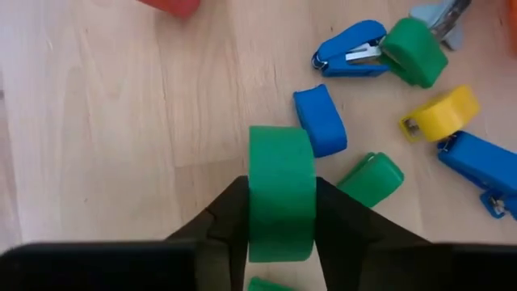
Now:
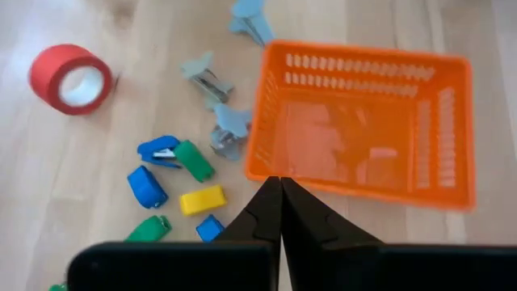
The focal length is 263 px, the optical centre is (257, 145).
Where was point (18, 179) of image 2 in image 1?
[104, 150]
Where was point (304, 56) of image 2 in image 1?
out of view
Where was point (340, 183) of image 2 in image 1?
out of view
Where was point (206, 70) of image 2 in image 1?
out of view
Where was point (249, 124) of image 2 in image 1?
out of view
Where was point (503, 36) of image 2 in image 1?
out of view
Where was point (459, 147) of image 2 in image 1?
out of view
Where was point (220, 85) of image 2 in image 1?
out of view
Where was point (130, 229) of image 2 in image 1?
hidden
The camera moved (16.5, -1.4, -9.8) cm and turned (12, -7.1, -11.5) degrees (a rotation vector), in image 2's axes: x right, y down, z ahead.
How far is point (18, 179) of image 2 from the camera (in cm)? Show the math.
Match in image 1: (104, 150)
Lens distortion: small
Corrected for the turn = (104, 150) rotated by (-12, 7.1, 11.5) degrees = (140, 177)
Disparity in x = 140 - 18 = 122 px
Pixels from centre = 140 - 257 = -117 px
Depth = (focal length · move right - pixels from centre · move ahead) / disparity = (263 · 16.5 - (-117) · (-9.8)) / 122 = (4339.5 - 1146.6) / 122 = 3192.9 / 122 = 26.2 cm
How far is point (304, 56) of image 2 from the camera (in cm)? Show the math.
Match in image 1: out of view, so can't triangulate
Depth by eye ≈ 21.5 cm
